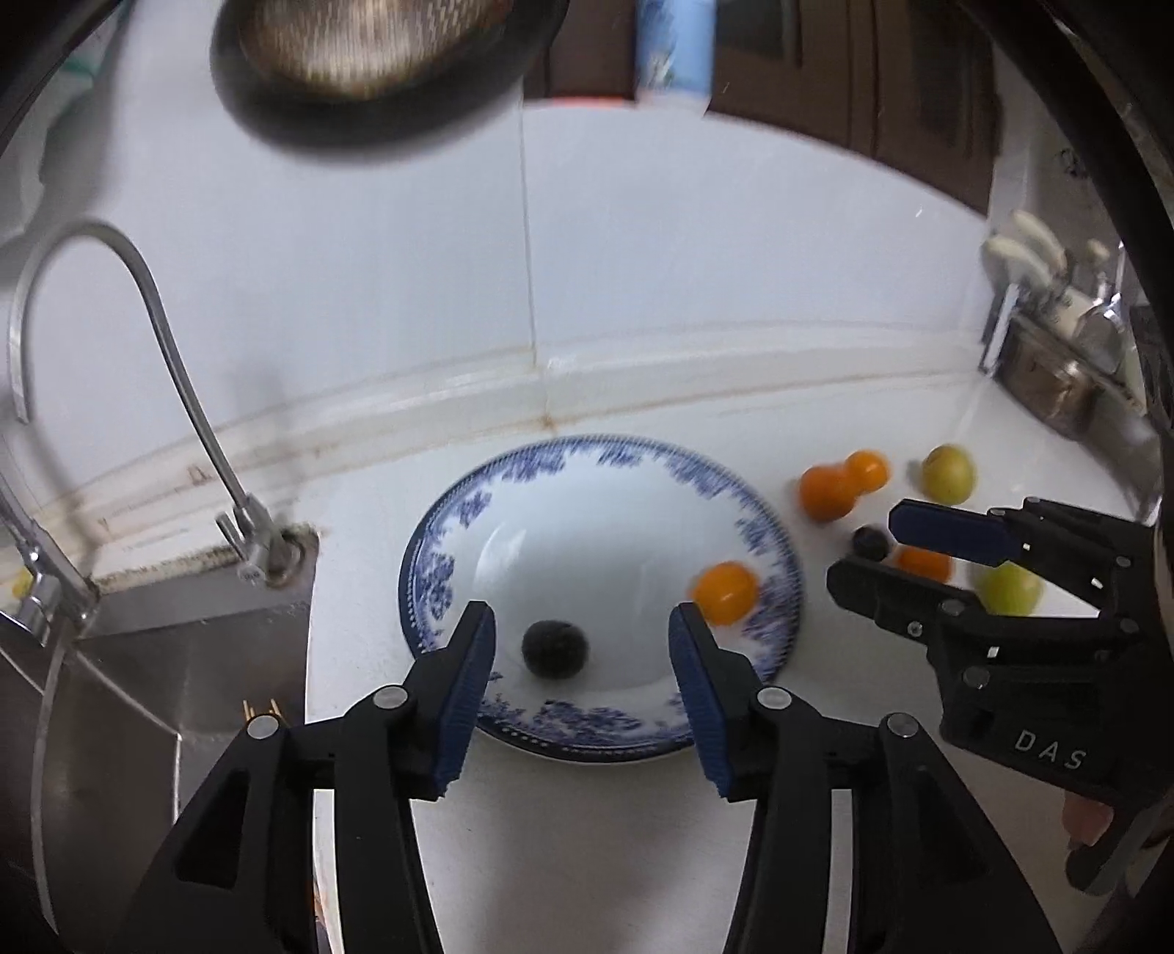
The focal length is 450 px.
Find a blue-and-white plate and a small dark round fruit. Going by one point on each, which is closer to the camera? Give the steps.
Blue-and-white plate: at (596, 534), depth: about 27.0 cm
Small dark round fruit: at (552, 643), depth: about 19.9 cm
Depths: 19.9 < 27.0
Closer to the camera: small dark round fruit
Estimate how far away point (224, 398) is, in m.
0.259
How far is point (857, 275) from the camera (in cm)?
34.3
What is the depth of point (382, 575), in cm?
25.3
